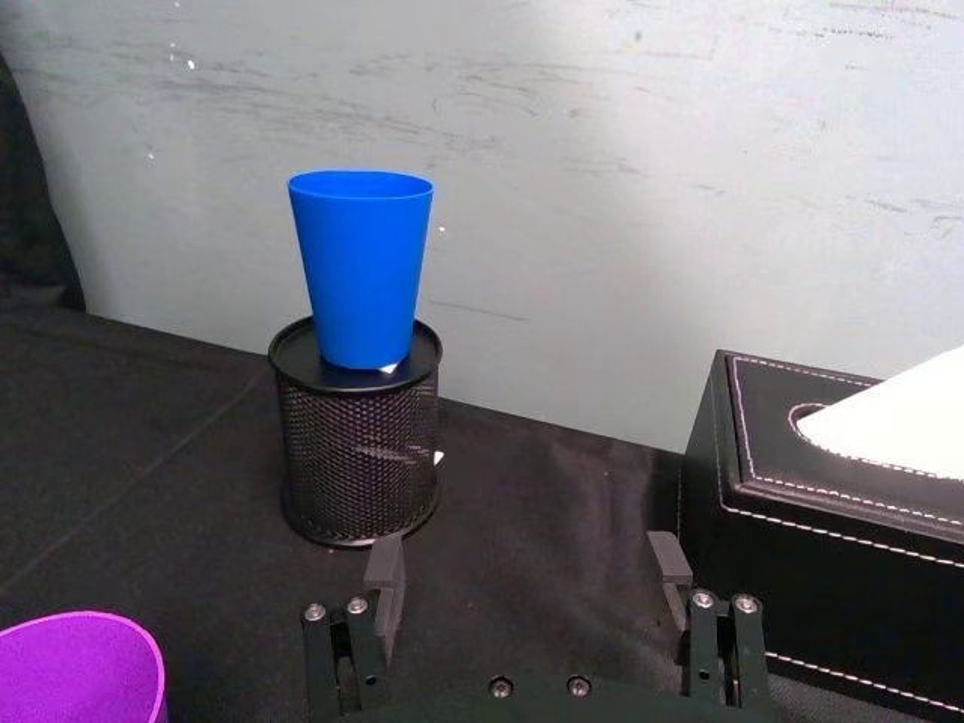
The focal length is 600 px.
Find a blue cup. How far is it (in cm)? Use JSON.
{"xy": [359, 219], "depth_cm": 23.5}
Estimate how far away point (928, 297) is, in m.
0.537
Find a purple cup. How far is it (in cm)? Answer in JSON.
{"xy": [71, 666], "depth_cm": 21.3}
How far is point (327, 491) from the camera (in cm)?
29.1
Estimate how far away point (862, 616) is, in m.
0.234
